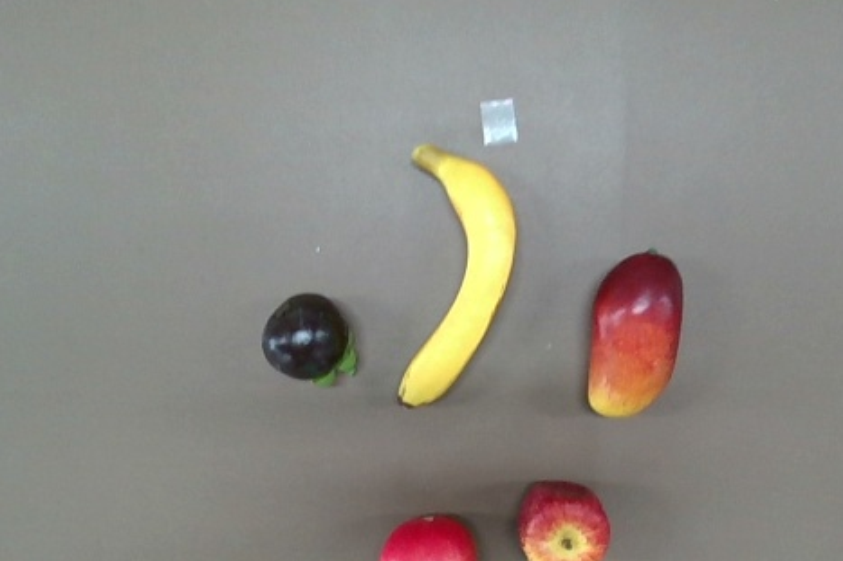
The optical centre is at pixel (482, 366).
> Give the 3D coordinates of the apple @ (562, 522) relative to the camera origin, in centimetres, with the axis convention x right, y down, z forward.
(5.7, 11.0, 49.8)
> With axes x right, y down, z forward, give the vector in centimetres that goes from the camera to the banana.
(-0.2, -11.8, 48.6)
> How many centimetres is the small white tag from the camera along each axis? The axes are x right, y down, z forward; give signed x, y, z.
(1.2, -18.3, 50.7)
